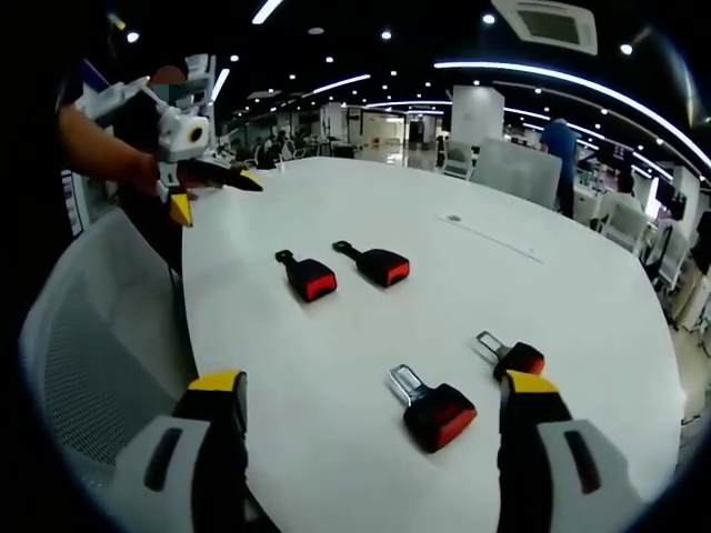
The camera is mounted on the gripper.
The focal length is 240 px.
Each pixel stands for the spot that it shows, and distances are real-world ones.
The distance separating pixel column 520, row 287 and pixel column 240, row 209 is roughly 76 centimeters.
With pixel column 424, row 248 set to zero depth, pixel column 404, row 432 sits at -26 centimeters.
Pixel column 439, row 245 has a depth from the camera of 43 centimeters.
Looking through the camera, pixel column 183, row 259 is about 39 centimeters away.
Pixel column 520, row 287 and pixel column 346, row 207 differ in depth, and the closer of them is pixel column 520, row 287.
